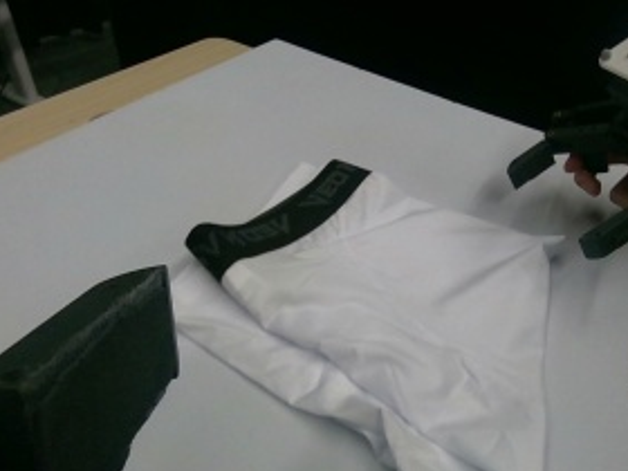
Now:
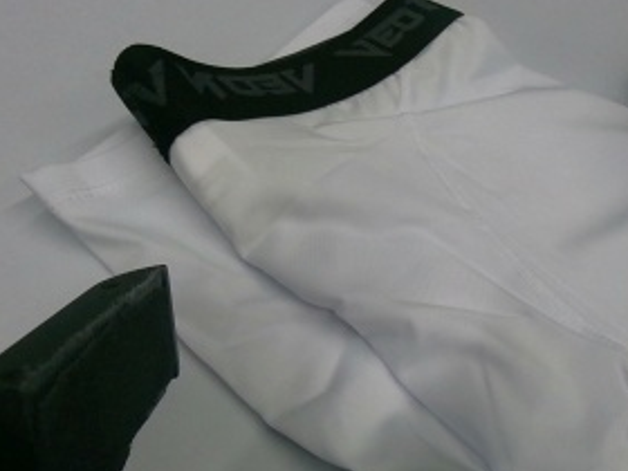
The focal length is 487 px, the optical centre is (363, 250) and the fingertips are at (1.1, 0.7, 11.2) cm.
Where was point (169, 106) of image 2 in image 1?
[220, 256]
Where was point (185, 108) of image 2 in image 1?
[227, 255]
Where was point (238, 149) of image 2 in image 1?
[257, 272]
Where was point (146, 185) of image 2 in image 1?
[209, 294]
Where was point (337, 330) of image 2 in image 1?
[319, 359]
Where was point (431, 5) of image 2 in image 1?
[352, 168]
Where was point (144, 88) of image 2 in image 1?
[207, 247]
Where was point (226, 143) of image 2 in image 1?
[250, 270]
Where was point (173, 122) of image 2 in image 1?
[223, 263]
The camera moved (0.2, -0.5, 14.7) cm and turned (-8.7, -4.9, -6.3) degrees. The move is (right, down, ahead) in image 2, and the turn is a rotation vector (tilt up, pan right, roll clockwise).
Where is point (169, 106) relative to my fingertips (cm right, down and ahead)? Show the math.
Match in image 1: (220, 256)
Lens distortion: small
Corrected for the turn = (220, 256) rotated by (8.7, 4.9, 6.3) degrees = (267, 169)
Shift in x = 267 − 169 = 98 px
Pixels from centre = 267 − 363 = -96 px
Depth = (focal length × move right − pixels from centre × move ahead) / shift = (487 × 0.2 − (-96) × 14.7) / 98 = (97.4 − (-1411.2)) / 98 = 1508.6 / 98 = 15.4 cm
Right of the camera = (x − centre x) × depth / focal length = (169 − 363) × 15.4 / 487 = -6.1 cm
Down from the camera = (y − centre y) × depth / focal length = (106 − 250) × 15.4 / 487 = -4.6 cm
Offset = (right, down, depth) − fingertips = (-6.1, -4.6, 15.4) − (1.1, 0.7, 11.2) = (-7.2, -5.3, 4.2) cm
Between the fingers? no
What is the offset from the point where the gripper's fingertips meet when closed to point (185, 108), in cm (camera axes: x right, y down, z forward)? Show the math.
Match in image 1: (227, 255)
Lens distortion: small
Corrected for the turn = (227, 255) rotated by (8.7, 4.9, 6.3) degrees = (274, 169)
Shift in x = 274 − 185 = 89 px
Pixels from centre = 274 − 363 = -89 px
Depth = (focal length × move right − pixels from centre × move ahead) / shift = (487 × 0.2 − (-89) × 14.7) / 89 = (97.4 − (-1308.3)) / 89 = 1405.7 / 89 = 15.8 cm
Right of the camera = (x − centre x) × depth / focal length = (185 − 363) × 15.8 / 487 = -5.8 cm
Down from the camera = (y − centre y) × depth / focal length = (108 − 250) × 15.8 / 487 = -4.6 cm
Offset = (right, down, depth) − fingertips = (-5.8, -4.6, 15.8) − (1.1, 0.7, 11.2) = (-6.9, -5.3, 4.6) cm
Between the fingers? no
